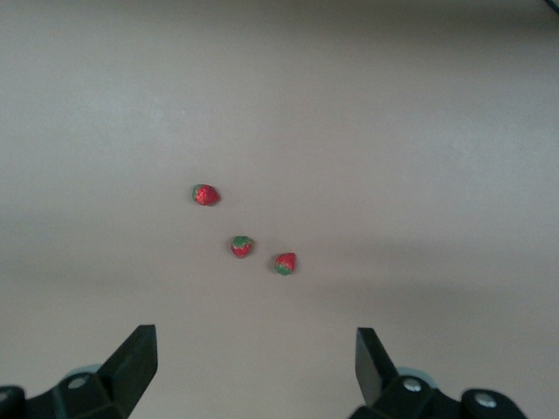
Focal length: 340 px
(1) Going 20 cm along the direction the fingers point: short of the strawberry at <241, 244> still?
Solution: Yes
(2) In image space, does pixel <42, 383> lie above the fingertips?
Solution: No
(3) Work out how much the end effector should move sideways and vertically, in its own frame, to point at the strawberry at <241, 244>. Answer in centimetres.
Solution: Left by 4.8 cm; down by 3.4 cm
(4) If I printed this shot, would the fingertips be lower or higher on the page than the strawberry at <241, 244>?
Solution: Lower
